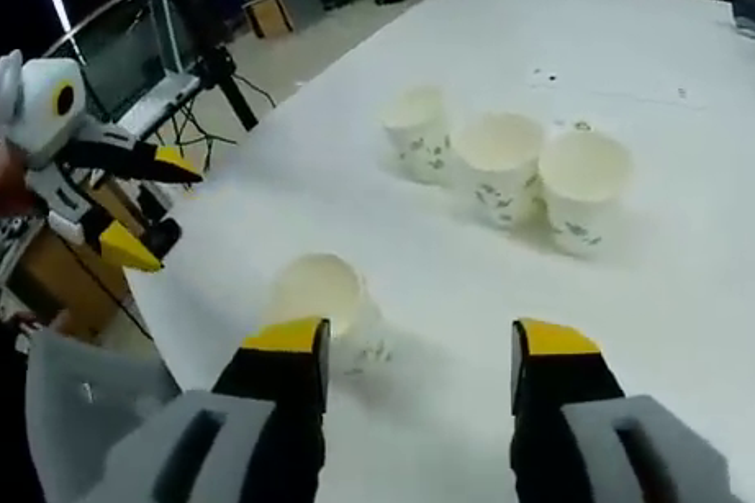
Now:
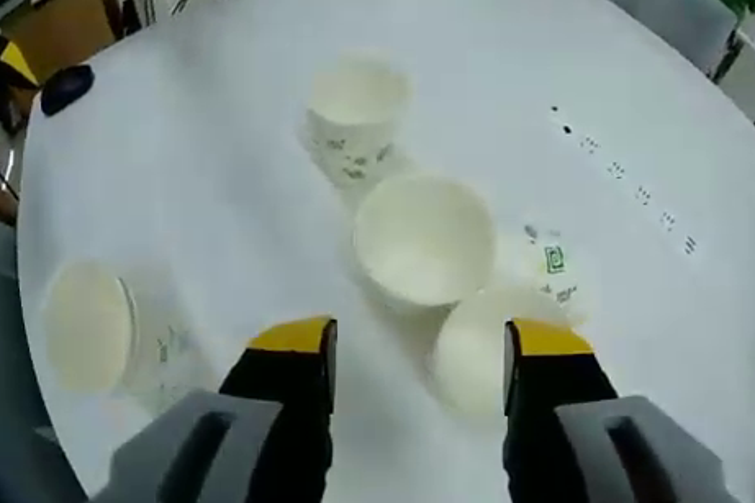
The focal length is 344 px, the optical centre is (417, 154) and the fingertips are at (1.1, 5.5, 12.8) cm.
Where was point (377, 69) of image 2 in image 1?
[411, 94]
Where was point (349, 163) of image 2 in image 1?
[431, 155]
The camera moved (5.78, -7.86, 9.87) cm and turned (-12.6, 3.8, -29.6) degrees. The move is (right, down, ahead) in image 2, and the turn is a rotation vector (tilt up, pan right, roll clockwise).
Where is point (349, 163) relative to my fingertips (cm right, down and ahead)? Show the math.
In image 1: (431, 155)
Lens distortion: small
Without the rotation = (431, 155) rotated by (12.6, -3.8, 29.6) degrees = (426, 83)
Shift in y = 83 - 163 = -80 px
Pixels from centre = 83 - 154 = -71 px
Depth = (focal length * move down - pixels from centre * move ahead) / shift = (344 * (-7.86) - (-71) * 9.87) / (-80) = (-2703.84 - (-700.77)) / (-80) = -2003.07 / (-80) = 25.0 cm
Right of the camera = (x - centre x) * depth / focal length = (349 - 417) * 25.0 / 344 = -4.9 cm
Down from the camera = (y - centre y) * depth / focal length = (163 - 154) * 25.0 / 344 = 0.7 cm
From the fingertips = (right, down, depth) - fingertips = (-4.9, 0.7, 25.0) - (1.1, 5.5, 12.8) = (-6.0, -4.8, 12.2) cm
Between the fingers? no
